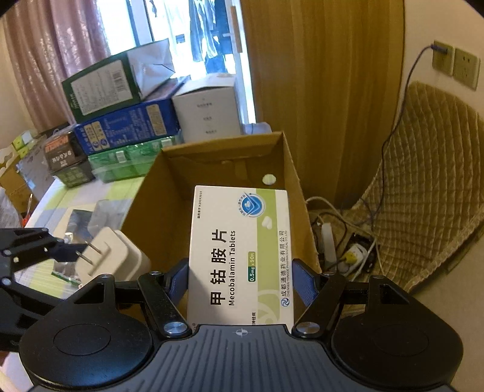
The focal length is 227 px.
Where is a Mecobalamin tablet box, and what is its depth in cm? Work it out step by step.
Location: (238, 253)
Endpoints: (189, 256), (291, 256)
Span in pixels = 291 - 189 = 102 px
True span ≈ 6.2 cm
Distance from the camera = focal length × true span / span in pixels = 227 × 6.2 / 102 = 13.8 cm
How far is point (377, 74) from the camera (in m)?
0.503
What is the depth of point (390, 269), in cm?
57.2
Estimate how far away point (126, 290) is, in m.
0.080
